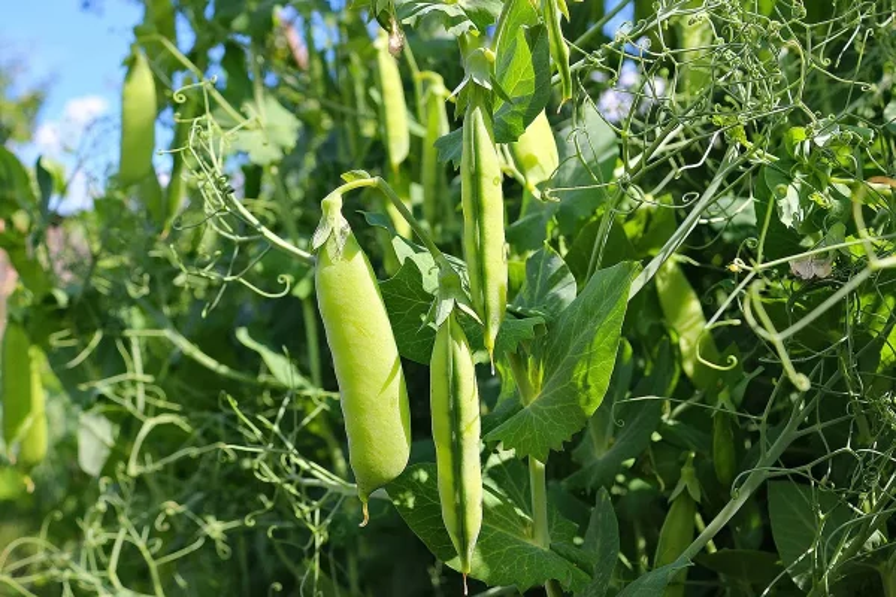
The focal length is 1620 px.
The 3D distance between the green leaf at (495, 536) and the large swollen pea pod at (362, 355) comes to 3.4 in.
Looking through the camera, the green leaf at (495, 536) is about 17.8 in away.
The distance between the lens and the large swollen pea pod at (362, 355) is 15.5 in.
The distance between the lens and the surface at (687, 315) is 20.2 in.
A straight line from the surface at (617, 284) to the thin green stem at (399, 208) would be 2.4 in long.
